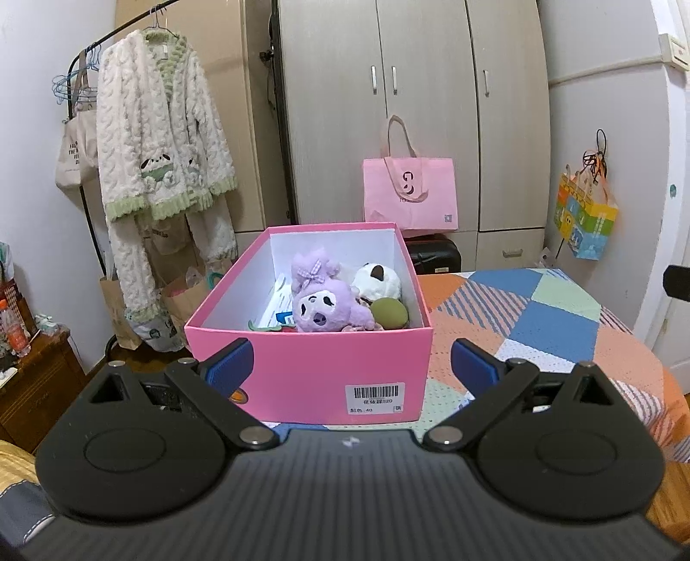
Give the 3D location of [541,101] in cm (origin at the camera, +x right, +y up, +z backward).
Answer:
(77.0, 65.9, -99.0)

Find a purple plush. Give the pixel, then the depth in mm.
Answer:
[321, 309], 341 mm

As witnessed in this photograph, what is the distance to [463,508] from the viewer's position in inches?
1.52

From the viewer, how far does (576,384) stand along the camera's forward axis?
6.9 cm

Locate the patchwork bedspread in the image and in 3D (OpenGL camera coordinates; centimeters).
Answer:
[556,328], at (28.8, -8.6, -37.1)

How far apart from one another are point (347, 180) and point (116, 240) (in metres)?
0.801

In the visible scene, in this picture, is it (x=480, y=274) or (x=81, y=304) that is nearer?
(x=480, y=274)

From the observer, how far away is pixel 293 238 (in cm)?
49.8

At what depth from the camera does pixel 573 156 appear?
944mm

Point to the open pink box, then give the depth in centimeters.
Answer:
[308, 367], 24.2 centimeters

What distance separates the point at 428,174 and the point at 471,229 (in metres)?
0.321

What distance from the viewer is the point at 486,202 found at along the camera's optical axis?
1.161m

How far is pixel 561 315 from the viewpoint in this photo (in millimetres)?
399

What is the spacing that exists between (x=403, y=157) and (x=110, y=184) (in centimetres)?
95.0

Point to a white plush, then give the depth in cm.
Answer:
(377, 281), 40.2 cm

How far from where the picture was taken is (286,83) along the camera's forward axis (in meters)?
0.988

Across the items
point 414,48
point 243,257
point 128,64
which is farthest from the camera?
point 414,48

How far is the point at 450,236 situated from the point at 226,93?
105.4 centimetres

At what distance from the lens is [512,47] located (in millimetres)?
908

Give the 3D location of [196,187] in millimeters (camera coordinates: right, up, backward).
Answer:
(-520, 269, -992)

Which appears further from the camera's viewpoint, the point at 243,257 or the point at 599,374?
the point at 243,257

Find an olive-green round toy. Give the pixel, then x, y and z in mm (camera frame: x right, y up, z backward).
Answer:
[389, 314], at (47, -54, -364)
